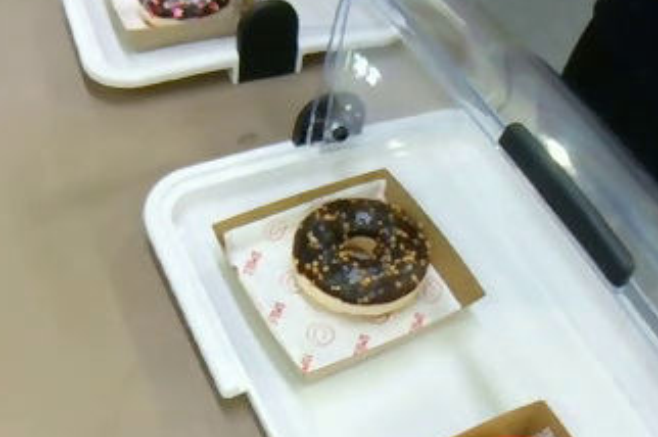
Question: From this photo, how wide is the chocolate donut at (358, 250)?
a. 17 centimeters b. 9 centimeters c. 32 centimeters
Answer: b. 9 centimeters

Question: depth of the chocolate donut at (358, 250)
a. 49 centimeters b. 76 centimeters
Answer: a. 49 centimeters

